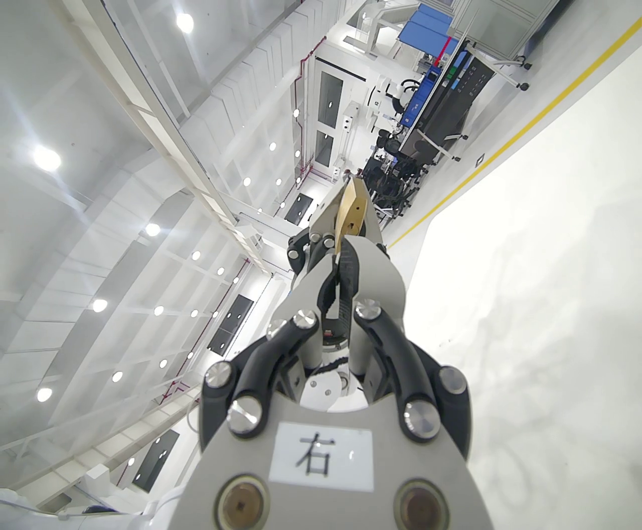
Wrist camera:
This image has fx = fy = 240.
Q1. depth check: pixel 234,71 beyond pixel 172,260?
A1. No.

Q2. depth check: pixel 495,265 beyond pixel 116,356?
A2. No.

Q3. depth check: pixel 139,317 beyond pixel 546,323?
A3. Yes.

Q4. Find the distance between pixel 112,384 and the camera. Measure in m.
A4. That's 3.82 m.

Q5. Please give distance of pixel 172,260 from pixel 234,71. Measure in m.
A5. About 3.29 m.

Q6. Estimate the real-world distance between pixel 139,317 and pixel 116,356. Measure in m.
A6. Approximately 0.72 m.

